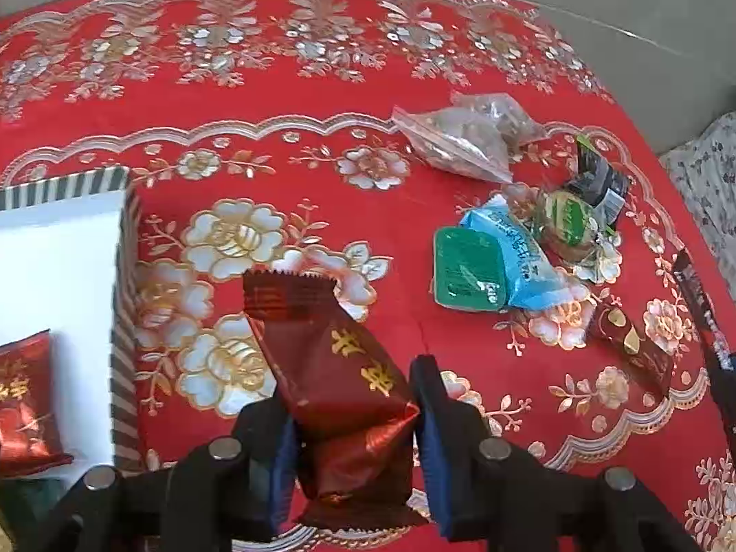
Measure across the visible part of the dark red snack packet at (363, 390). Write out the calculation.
Actual size: about 2.8 cm
Endpoints: (288, 411), (406, 379)
Size in the image = sqrt((406 - 288)^2 + (411 - 379)^2) = 122 px
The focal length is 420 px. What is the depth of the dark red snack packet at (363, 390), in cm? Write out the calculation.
Depth = focal length * actual size / size in the image = 420 * 2.8 / 122 = 9.6 cm
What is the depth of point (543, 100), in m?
0.376
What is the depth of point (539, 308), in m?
0.234
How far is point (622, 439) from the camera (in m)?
0.211
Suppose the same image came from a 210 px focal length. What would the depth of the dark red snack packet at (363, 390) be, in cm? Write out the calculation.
Depth = focal length * actual size / size in the image = 210 * 2.8 / 122 = 4.8 cm
